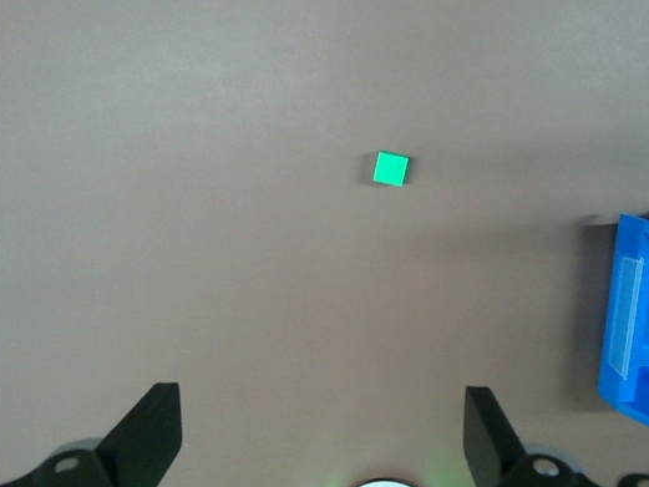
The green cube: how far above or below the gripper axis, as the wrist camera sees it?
up: 10.4 cm
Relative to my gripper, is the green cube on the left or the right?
right
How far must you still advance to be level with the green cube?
42.2 cm
